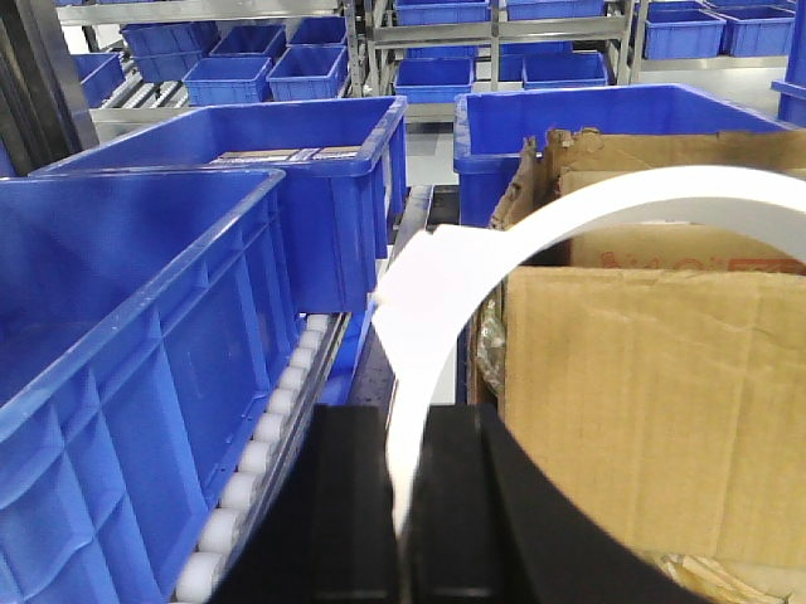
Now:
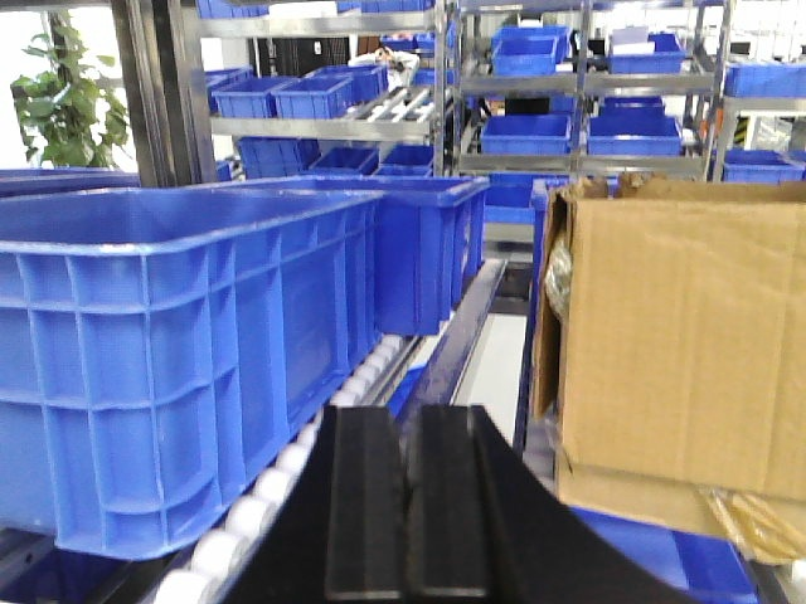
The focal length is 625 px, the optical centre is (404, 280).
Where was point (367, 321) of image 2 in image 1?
[285, 319]
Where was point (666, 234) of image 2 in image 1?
[612, 308]
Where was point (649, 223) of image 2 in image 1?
[592, 296]
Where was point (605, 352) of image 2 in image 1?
[547, 430]
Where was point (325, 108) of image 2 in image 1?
out of view
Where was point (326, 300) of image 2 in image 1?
[232, 329]
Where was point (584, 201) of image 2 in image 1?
[517, 272]
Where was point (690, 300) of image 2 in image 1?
[639, 376]
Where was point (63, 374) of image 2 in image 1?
out of view
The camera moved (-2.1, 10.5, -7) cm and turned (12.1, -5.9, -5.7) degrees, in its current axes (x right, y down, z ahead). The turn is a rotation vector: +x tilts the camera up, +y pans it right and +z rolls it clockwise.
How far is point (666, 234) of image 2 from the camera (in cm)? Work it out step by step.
Same point in image 1: (612, 308)
Lens distortion: small
Corrected for the turn = (612, 308) rotated by (-12.1, 5.9, 5.7) degrees = (685, 474)
Shift in y = 474 − 234 = 240 px
Pixels from centre = 474 − 280 = 194 px
Depth = (focal length × move down − pixels from centre × move ahead) ÷ shift = (625 × 10.5 − 194 × (-7)) ÷ 240 = (6562.5 − (-1358)) ÷ 240 = 7920.5 ÷ 240 = 33.0 cm
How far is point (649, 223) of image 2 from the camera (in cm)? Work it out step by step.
Same point in image 1: (592, 296)
Lens distortion: small
Corrected for the turn = (592, 296) rotated by (-12.1, 5.9, 5.7) degrees = (663, 458)
Shift in y = 458 − 223 = 235 px
Pixels from centre = 458 − 280 = 178 px
Depth = (focal length × move down − pixels from centre × move ahead) ÷ shift = (625 × 10.5 − 178 × (-7)) ÷ 235 = (6562.5 − (-1246)) ÷ 235 = 7808.5 ÷ 235 = 33.2 cm
